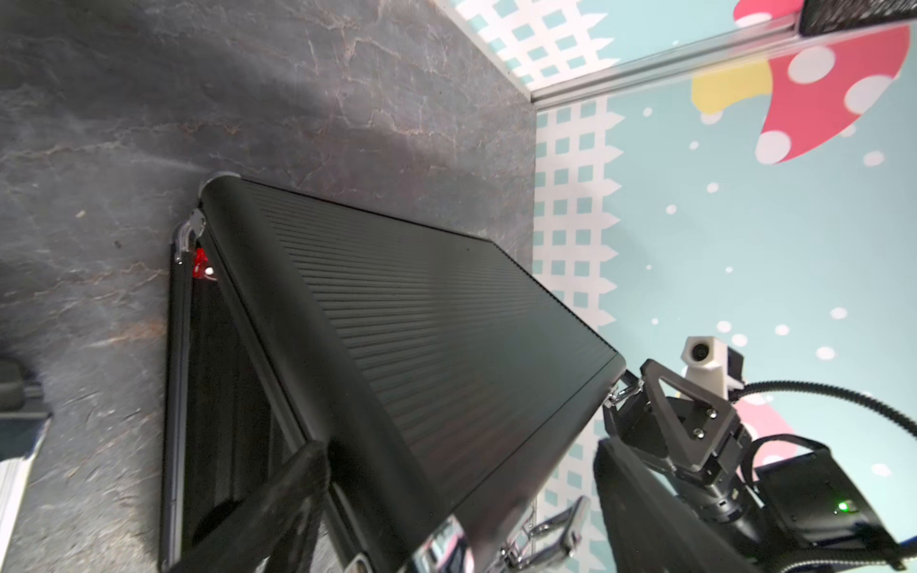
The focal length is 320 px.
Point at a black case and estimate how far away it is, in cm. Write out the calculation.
Position in the image: (421, 359)
Edge pixels: (210, 258), (540, 487)
Span in the image = √((540 - 210)² + (487 - 258)²) = 402 px
Physical span ≈ 17.6 cm
Depth = focal length × physical span / span in the image = 320 × 17.6 / 402 = 14.0 cm
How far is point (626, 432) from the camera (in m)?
0.330
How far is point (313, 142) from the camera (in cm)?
27.1
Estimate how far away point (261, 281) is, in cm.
13.3
